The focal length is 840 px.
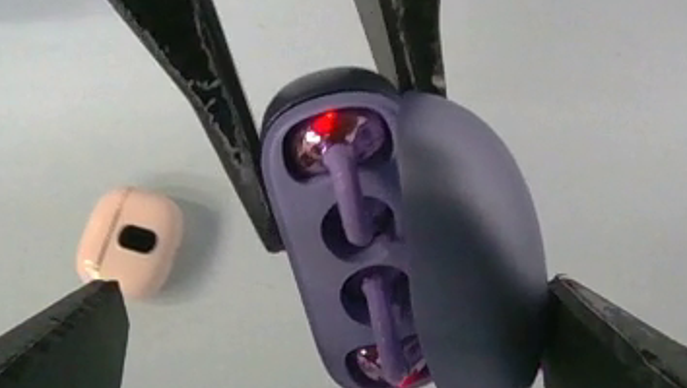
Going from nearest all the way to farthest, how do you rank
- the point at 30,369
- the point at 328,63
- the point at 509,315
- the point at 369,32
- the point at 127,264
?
the point at 30,369 < the point at 509,315 < the point at 369,32 < the point at 127,264 < the point at 328,63

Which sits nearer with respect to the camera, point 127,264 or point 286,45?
point 127,264

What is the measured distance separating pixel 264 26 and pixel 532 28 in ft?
0.485

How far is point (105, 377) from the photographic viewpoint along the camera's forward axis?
0.444ft

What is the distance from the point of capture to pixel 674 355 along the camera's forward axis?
0.350 ft

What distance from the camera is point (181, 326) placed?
0.402 metres

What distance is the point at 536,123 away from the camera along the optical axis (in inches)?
17.43

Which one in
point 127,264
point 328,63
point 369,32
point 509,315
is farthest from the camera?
point 328,63

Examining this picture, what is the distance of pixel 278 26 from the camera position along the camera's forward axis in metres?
0.461

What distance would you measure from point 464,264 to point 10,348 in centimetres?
6.5

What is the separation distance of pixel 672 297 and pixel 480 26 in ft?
0.575

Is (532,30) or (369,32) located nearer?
(369,32)

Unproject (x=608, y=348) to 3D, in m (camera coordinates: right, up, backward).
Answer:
(0.035, -0.021, -0.112)

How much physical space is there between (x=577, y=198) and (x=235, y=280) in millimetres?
178

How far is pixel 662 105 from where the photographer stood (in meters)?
0.447

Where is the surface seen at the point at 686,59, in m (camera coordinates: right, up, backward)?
(0.187, 0.074, -0.457)

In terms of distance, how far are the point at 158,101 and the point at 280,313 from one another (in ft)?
0.435

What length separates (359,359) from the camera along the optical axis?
0.510 feet

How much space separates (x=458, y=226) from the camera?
0.124m

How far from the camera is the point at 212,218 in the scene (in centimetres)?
42.2

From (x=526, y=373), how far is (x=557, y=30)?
36.1 cm

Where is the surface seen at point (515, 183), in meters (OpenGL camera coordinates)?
(0.027, 0.002, -0.130)

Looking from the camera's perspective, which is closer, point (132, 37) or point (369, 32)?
point (369, 32)
